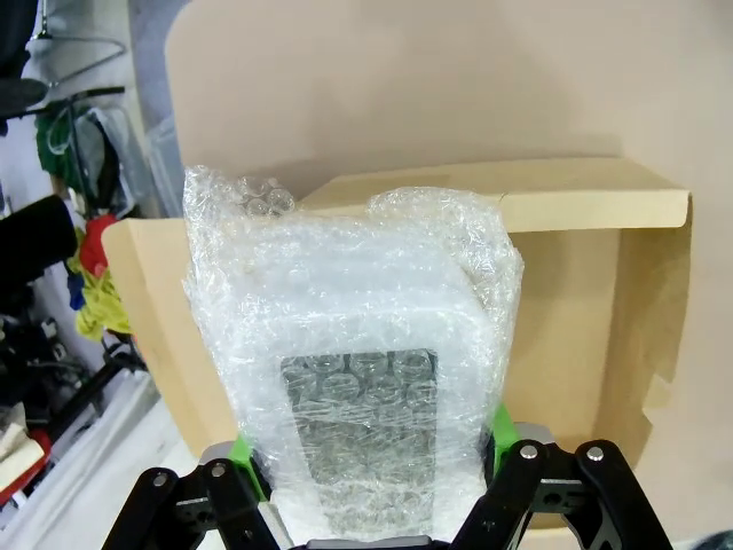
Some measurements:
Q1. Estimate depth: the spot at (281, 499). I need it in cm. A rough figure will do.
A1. approx. 12 centimeters

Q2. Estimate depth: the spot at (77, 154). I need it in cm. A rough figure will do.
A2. approx. 110 centimeters

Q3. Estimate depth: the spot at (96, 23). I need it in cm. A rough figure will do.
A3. approx. 107 centimeters

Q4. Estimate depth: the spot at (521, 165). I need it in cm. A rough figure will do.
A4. approx. 21 centimeters

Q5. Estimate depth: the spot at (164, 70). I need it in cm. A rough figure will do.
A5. approx. 112 centimeters

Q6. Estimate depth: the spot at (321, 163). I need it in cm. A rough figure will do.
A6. approx. 25 centimeters

